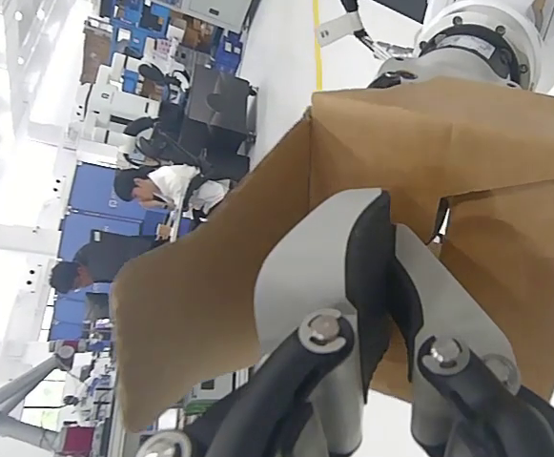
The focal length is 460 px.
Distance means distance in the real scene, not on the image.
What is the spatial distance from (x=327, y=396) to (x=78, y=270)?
3410mm

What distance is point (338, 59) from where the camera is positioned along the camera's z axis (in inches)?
114.74

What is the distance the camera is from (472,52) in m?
0.216

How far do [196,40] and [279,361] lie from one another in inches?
259.58

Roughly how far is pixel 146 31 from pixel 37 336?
4021 millimetres

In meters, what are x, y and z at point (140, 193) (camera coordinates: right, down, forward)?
(-0.913, -0.241, 3.377)

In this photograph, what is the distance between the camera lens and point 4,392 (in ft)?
9.409

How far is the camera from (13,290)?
21.126 ft

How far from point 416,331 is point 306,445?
32 mm

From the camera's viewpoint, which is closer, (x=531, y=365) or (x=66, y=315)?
(x=531, y=365)

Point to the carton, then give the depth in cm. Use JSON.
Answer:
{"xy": [495, 154], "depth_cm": 11.9}

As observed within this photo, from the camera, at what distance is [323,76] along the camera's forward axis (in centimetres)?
309.7

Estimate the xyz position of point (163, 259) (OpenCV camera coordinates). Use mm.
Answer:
(-29, 8, 128)

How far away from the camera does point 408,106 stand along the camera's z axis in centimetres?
13.2

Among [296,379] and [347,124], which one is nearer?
[296,379]

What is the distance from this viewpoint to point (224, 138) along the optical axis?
174.52 inches

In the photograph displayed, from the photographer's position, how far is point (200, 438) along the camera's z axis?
0.082 metres

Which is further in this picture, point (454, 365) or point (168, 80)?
point (168, 80)
